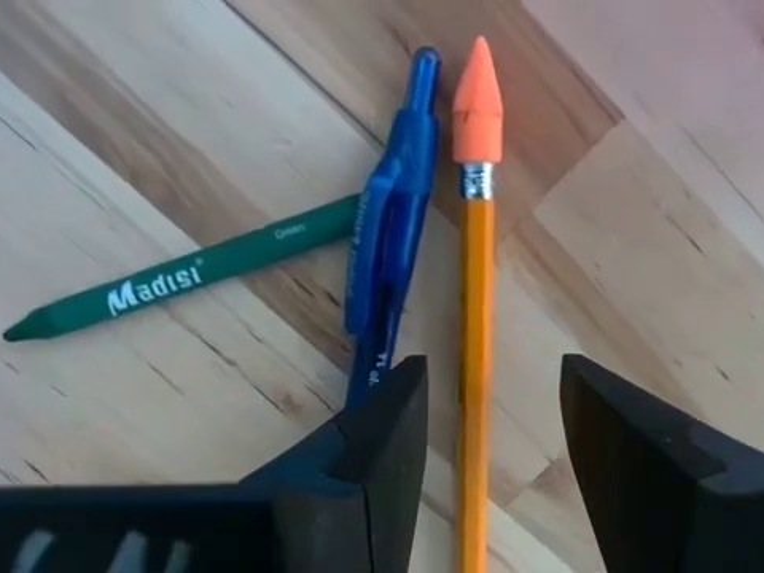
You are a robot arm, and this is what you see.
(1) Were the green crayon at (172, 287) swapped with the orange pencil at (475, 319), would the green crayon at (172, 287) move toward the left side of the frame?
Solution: No.
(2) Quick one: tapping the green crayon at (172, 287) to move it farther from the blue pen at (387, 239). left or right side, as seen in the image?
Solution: Right.
